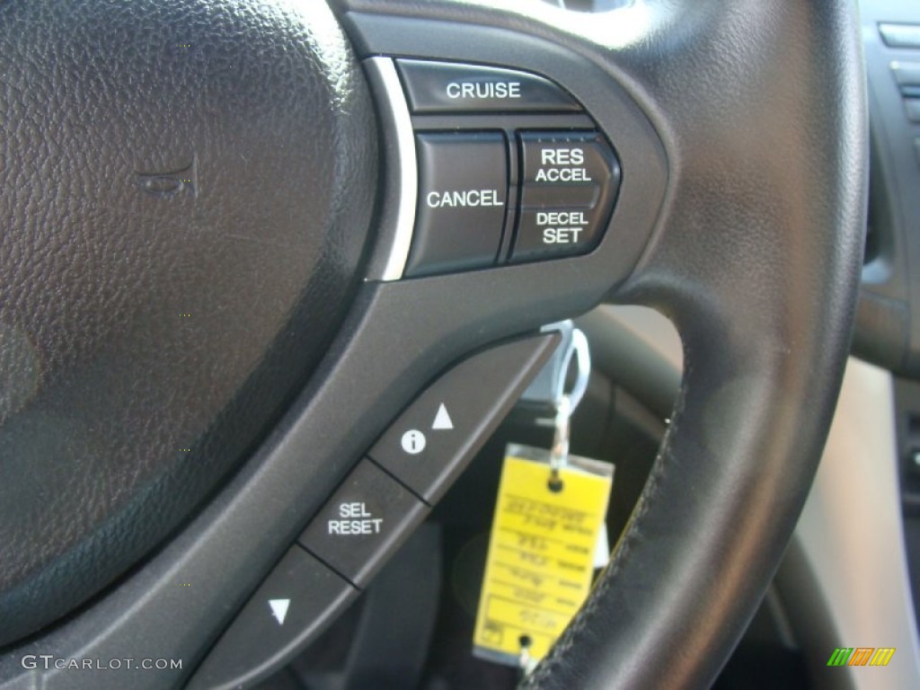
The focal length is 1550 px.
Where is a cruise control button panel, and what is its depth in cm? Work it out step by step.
Position in the image: (500, 169)
Endpoints: (397, 86), (597, 244)
Size in pixels = √((597 - 397)² + (244 - 86)²) = 255 px
Real size ≈ 5.1 cm
Depth = focal length × real size / size in pixels = 1550 × 5.1 / 255 = 31.0 cm
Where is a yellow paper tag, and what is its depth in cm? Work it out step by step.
Position in the image: (539, 552)
Endpoints: (508, 661), (572, 455)
Size in pixels = √((572 - 508)² + (661 - 455)²) = 216 px
Real size ≈ 5.2 cm
Depth = focal length × real size / size in pixels = 1550 × 5.2 / 216 = 37.3 cm
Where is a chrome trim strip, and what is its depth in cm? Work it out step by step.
Position in the image: (404, 167)
Endpoints: (391, 59), (402, 274)
Size in pixels = √((402 - 391)² + (274 - 59)²) = 215 px
Real size ≈ 4.3 cm
Depth = focal length × real size / size in pixels = 1550 × 4.3 / 215 = 31.0 cm
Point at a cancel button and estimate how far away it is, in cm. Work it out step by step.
Position in the image: (459, 201)
Endpoints: (446, 271), (473, 131)
Size in pixels = √((473 - 446)² + (271 - 131)²) = 143 px
Real size ≈ 2.8 cm
Depth = focal length × real size / size in pixels = 1550 × 2.8 / 143 = 30.3 cm
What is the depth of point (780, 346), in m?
0.309
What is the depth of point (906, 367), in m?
0.398
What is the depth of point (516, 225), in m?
0.311
